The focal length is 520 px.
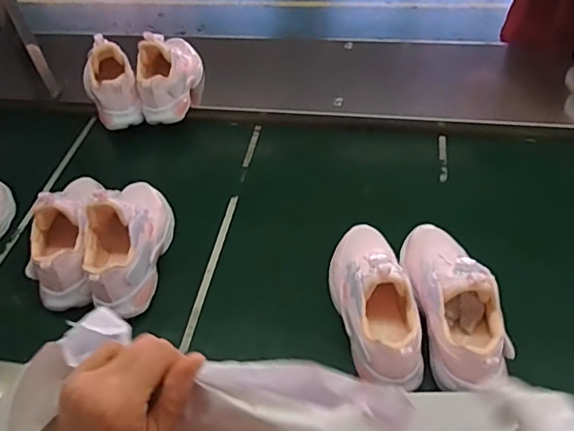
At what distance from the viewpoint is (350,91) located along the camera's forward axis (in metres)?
1.282

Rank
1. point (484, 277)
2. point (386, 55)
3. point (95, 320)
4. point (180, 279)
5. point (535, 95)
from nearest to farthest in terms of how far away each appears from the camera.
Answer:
point (95, 320), point (484, 277), point (180, 279), point (535, 95), point (386, 55)

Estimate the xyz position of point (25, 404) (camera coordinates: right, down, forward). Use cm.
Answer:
(-16.8, 12.2, 33.5)

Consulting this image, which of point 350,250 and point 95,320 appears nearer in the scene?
point 95,320

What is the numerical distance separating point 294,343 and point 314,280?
9.6 cm

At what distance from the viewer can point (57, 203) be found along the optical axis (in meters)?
0.665

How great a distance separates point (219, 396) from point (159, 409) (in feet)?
0.117

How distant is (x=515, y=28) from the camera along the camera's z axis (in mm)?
1052

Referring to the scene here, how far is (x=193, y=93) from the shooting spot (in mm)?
948

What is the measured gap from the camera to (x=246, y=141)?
3.012ft

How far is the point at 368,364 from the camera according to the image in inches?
21.52

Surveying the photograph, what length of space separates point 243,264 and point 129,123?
347mm

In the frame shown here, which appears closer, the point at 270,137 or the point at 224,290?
the point at 224,290

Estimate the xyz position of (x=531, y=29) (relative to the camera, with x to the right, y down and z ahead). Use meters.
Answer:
(0.472, -0.359, 1.005)

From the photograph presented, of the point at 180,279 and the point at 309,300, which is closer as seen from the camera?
the point at 309,300

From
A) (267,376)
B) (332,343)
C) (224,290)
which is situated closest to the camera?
(267,376)

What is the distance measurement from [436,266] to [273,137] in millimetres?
406

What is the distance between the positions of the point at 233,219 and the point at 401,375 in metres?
0.348

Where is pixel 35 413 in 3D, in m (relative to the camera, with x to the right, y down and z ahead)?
(-0.171, 0.134, 0.353)

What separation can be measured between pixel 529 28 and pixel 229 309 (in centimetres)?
80.5

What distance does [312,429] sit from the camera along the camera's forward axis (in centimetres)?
28.3

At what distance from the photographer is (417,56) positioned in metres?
1.212

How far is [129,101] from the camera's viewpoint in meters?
0.864
